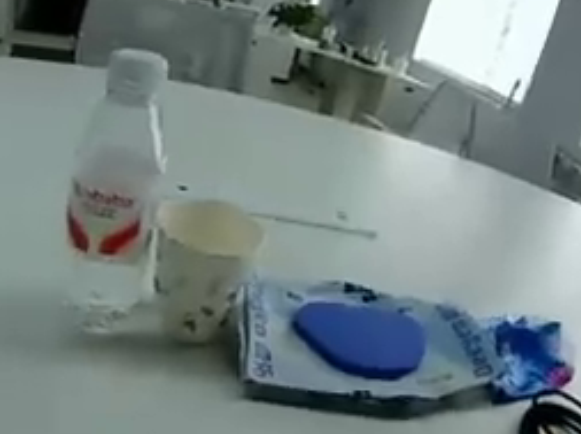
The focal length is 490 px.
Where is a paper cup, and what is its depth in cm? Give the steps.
Position in the image: (205, 237)
Endpoints: (154, 267), (246, 274)
Size in the image = √((246 - 154)² + (274 - 267)²) = 92 px
Physical size ≈ 5.9 cm
Distance = focal length · physical size / size in the image = 490 · 5.9 / 92 = 31.4 cm
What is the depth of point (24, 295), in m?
0.32
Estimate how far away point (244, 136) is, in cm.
76.3
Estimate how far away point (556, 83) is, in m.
2.44
